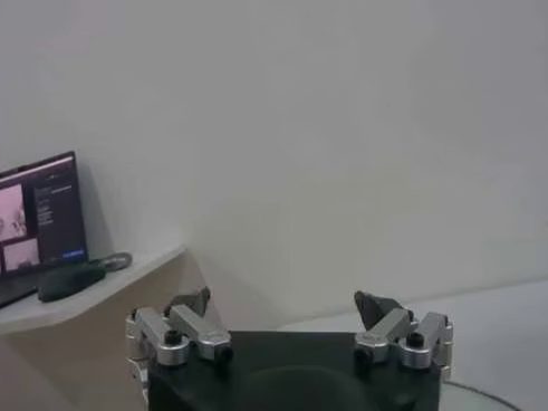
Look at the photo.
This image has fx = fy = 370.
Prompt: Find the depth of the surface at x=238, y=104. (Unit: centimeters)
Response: Depth: 72.9 centimeters.

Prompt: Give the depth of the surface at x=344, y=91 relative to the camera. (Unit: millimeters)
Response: About 682 millimeters.

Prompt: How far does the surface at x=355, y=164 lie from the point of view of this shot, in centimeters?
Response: Approximately 69.4 centimeters.

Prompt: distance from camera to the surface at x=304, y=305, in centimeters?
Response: Looks like 75.2 centimeters.

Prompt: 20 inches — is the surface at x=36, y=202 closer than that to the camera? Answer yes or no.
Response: no

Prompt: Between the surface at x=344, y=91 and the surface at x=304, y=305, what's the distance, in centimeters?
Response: Straight line: 42.7 centimeters.

